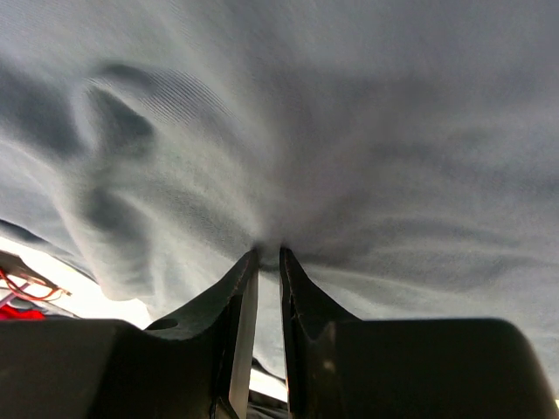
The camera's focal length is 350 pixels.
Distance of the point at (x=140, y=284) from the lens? 226 millimeters
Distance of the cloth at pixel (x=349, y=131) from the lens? 96 millimeters
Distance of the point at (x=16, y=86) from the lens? 112 millimeters
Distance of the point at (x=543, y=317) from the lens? 131 millimeters
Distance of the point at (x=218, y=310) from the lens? 83 millimeters
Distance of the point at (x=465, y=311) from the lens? 144 millimeters
